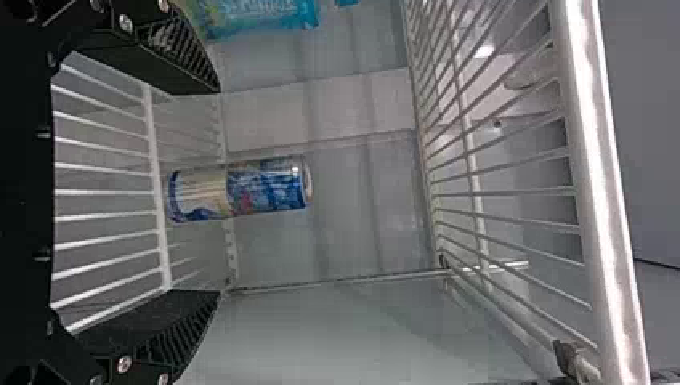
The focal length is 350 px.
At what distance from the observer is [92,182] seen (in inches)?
18.55

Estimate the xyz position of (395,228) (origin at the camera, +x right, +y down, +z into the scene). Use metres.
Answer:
(0.068, 0.052, 0.478)

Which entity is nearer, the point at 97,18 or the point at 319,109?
the point at 97,18

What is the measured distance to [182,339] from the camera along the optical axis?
133mm

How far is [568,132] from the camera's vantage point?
0.14 metres

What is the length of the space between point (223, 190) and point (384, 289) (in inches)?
8.10

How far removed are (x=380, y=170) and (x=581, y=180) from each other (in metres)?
0.35

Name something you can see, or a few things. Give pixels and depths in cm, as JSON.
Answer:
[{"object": "can", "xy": [241, 190], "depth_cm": 31.0}]

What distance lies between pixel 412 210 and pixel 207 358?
31.2 cm

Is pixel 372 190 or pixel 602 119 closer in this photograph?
pixel 602 119

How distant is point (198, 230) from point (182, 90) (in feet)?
1.02

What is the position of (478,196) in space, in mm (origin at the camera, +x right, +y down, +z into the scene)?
(110, 5, 287)

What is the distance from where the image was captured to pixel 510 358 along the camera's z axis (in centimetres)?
20.4

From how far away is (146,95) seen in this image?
1.042 feet

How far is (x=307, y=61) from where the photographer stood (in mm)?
498

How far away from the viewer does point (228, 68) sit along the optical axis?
50.0 cm

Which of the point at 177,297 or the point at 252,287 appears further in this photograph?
the point at 252,287

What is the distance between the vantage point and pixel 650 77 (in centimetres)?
32.9
